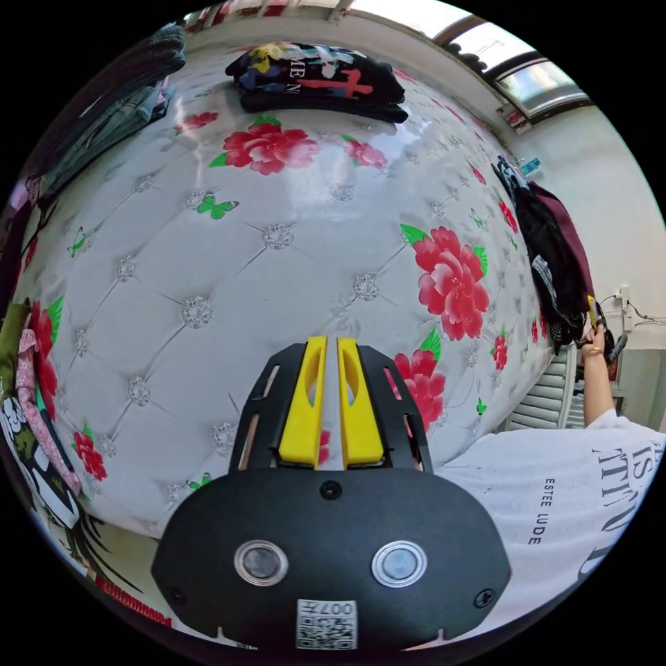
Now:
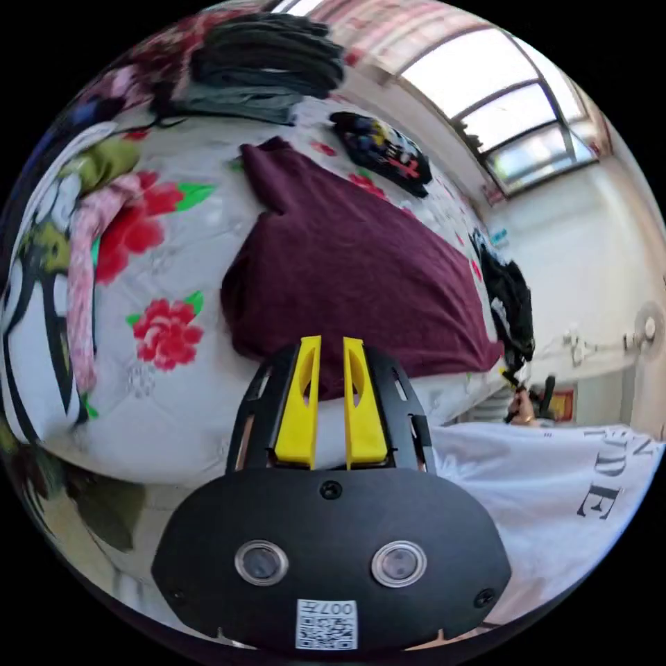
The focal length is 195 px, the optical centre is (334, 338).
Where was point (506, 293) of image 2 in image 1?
[550, 245]
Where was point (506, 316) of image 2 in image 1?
[551, 279]
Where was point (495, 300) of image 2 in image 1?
[537, 257]
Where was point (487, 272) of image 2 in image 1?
[523, 217]
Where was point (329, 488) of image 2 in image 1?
on the gripper
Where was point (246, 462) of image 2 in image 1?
on the gripper
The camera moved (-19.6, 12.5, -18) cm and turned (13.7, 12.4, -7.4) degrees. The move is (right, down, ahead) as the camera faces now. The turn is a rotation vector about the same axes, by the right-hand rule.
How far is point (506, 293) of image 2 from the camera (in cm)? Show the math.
Match in image 1: (550, 245)
Lens distortion: too large to triangulate
Depth by eye ≈ 76.9 cm
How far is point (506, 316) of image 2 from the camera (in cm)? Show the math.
Match in image 1: (551, 279)
Lens distortion: too large to triangulate
Depth by eye ≈ 77.6 cm
